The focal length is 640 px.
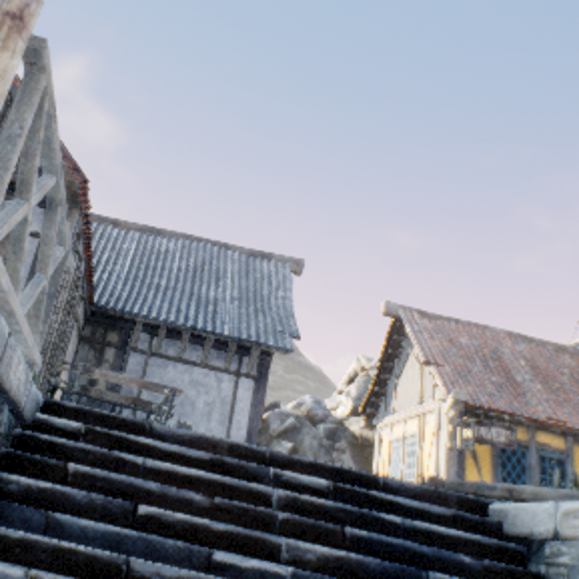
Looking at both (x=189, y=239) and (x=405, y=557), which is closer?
(x=405, y=557)

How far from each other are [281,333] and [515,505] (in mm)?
8004

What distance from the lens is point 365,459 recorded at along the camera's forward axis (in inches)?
919

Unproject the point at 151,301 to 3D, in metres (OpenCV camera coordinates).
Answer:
(-3.02, 0.23, 13.49)

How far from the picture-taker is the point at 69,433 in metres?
5.63

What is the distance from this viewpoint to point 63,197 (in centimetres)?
438

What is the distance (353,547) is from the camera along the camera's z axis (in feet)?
18.2

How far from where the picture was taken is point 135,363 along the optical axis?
13.6 m

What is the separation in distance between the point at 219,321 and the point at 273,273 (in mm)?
2996

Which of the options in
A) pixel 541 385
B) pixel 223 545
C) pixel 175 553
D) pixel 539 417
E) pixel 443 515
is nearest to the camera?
pixel 175 553

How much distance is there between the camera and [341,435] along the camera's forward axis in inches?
958

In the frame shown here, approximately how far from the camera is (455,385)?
51.4 feet

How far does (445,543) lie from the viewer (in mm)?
6007

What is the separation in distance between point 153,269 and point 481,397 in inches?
310

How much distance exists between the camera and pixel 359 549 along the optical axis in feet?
18.2

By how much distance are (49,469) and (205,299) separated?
30.4 feet

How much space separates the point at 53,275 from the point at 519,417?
12.2 m

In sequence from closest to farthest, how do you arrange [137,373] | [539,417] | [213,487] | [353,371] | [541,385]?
1. [213,487]
2. [137,373]
3. [539,417]
4. [541,385]
5. [353,371]

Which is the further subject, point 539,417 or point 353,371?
point 353,371

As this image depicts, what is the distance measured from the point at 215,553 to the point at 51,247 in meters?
2.50

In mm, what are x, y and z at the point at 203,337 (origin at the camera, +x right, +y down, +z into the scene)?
(-1950, 997, 13891)

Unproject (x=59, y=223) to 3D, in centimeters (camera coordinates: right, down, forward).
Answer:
(-180, -52, 472)

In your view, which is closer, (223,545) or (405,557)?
(223,545)
